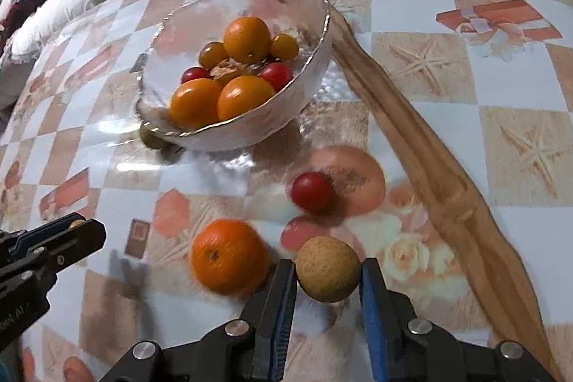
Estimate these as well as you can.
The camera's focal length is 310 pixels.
Operator: In this image, is the red cherry tomato narrower than 0.01 m? Write 1 for yes and 0 for no.
Robot: 0
Operator: Which has the larger distance to the camera, the tan longan or the red cherry tomato?
Robot: The red cherry tomato.
Operator: Guess how far the long wooden tray is from the lens.
Robot: 0.147 m.
